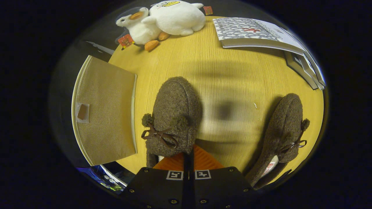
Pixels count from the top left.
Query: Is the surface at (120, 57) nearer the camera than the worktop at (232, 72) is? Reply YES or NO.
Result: NO.
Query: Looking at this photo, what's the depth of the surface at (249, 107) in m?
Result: About 0.155 m.
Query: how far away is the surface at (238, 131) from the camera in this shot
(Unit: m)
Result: About 0.157 m.
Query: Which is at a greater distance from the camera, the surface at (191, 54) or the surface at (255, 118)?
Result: The surface at (191, 54).
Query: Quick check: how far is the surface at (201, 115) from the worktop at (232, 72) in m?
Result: About 0.119 m.
